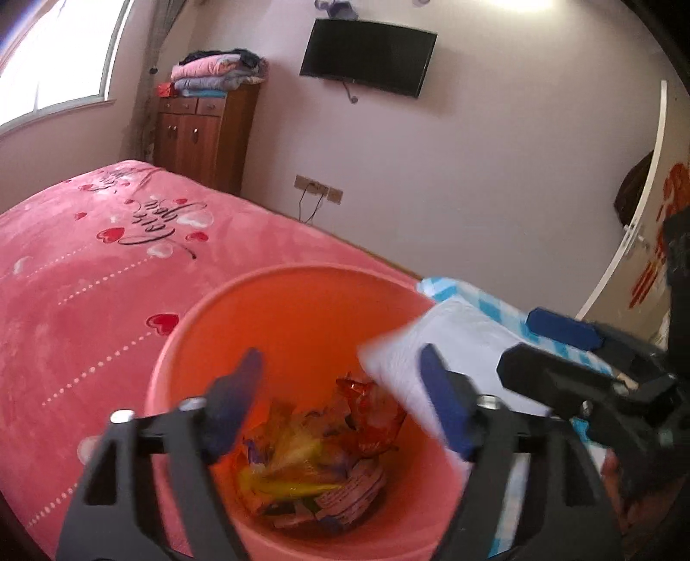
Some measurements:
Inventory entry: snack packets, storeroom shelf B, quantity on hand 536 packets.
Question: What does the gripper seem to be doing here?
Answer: Handling a white item over a bowl

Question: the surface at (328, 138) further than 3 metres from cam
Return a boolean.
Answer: false

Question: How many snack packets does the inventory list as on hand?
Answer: The inventory lists 536 packets on hand.

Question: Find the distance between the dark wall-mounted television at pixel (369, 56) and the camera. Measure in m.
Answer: 1.04 metres

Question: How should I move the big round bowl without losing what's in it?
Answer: Keep it level and hold it firmly by the rim so the contents don't spill out.

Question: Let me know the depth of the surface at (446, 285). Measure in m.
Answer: 0.53 metres

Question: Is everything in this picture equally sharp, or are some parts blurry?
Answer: The nearest parts are blurry

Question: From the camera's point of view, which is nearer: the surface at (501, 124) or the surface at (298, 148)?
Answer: the surface at (501, 124)

